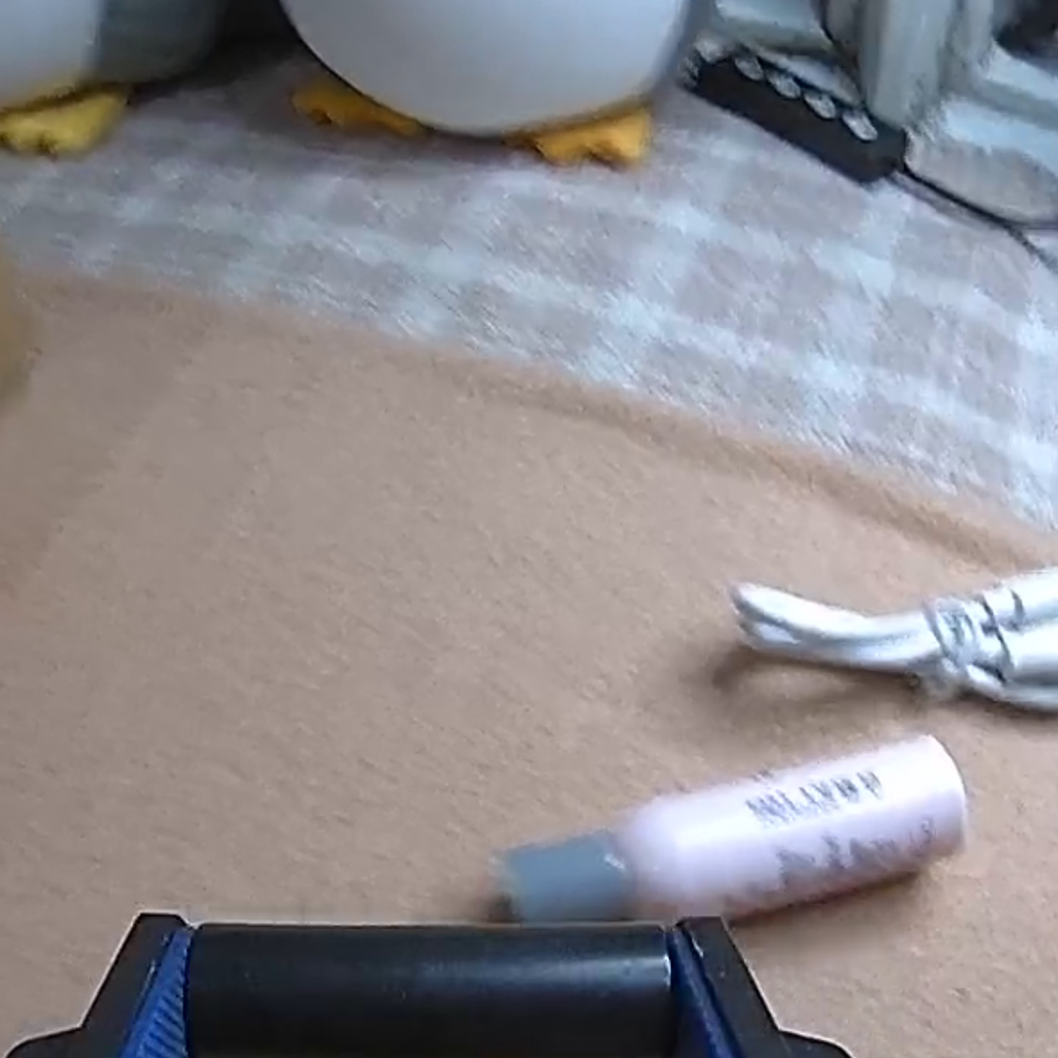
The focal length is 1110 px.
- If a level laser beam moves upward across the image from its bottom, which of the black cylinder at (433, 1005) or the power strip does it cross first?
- The black cylinder.
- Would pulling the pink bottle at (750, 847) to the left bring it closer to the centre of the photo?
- Yes.
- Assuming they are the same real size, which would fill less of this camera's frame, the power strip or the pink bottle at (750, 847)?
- The power strip.
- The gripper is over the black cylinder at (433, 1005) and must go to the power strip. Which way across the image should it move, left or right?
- Right.
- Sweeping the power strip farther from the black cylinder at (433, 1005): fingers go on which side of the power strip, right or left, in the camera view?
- Left.
